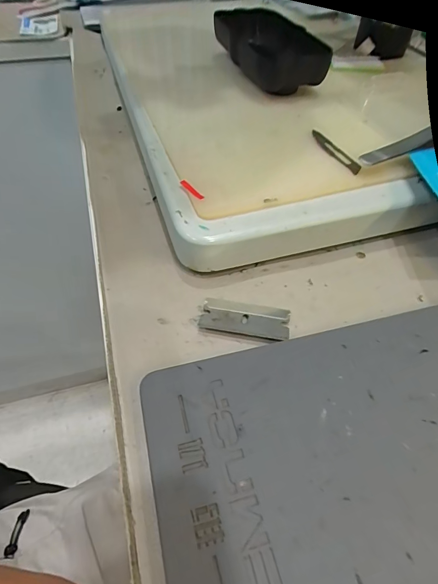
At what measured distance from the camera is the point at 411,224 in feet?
0.636

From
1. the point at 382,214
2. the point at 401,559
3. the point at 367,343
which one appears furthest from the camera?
the point at 382,214

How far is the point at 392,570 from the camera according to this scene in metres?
0.102

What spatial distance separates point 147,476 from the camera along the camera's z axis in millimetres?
118

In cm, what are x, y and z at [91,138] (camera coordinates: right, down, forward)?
(-9.3, -11.3, 26.5)

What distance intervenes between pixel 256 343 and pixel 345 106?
186 millimetres

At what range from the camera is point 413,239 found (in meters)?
0.198

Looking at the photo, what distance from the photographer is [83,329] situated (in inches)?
32.59

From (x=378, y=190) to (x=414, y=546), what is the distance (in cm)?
15.3

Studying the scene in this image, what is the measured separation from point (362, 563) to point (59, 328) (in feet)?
2.691

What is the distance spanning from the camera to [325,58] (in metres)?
0.222

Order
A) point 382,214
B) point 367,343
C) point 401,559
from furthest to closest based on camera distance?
1. point 382,214
2. point 367,343
3. point 401,559

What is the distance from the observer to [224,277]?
17.7 cm

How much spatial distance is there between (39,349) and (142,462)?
806 millimetres

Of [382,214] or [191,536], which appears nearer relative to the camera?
[191,536]

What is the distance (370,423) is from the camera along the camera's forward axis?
128 mm

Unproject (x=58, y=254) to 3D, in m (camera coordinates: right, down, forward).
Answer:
(-0.310, -0.071, 0.691)

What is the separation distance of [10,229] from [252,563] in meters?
0.669

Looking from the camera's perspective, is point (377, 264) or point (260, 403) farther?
point (377, 264)

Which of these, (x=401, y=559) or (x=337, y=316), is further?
(x=337, y=316)

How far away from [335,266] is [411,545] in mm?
117

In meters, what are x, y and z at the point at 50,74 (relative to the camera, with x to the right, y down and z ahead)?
(-0.193, -0.248, 0.413)

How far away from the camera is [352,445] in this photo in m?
0.124
